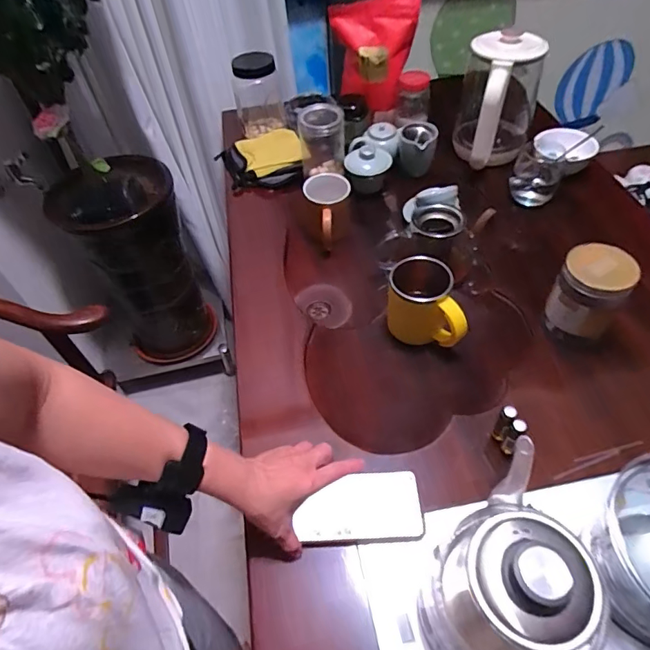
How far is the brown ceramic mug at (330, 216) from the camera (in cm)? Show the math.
Edge pixels: (307, 178), (331, 249)
Real size parallel to the image plane ≈ 13.7 cm
Size in pixels = √((331 − 307)² + (249 − 178)²) = 75 px
Focal length ≈ 460 px
Depth = focal length × real size / size in pixels = 460 × 13.7 / 75 = 84.0 cm
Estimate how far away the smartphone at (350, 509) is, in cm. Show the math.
Edge pixels: (293, 514), (420, 504)
Real size parallel to the image plane ≈ 14.5 cm
Size in pixels = √((420 − 293)² + (514 − 504)²) = 127 px
Depth = focal length × real size / size in pixels = 460 × 14.5 / 127 = 52.5 cm
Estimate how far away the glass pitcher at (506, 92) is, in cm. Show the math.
Edge pixels: (512, 30), (478, 170)
Real size parallel to the image plane ≈ 26.6 cm
Size in pixels = √((512 − 478)² + (170 − 30)²) = 144 px
Depth = focal length × real size / size in pixels = 460 × 26.6 / 144 = 85.0 cm
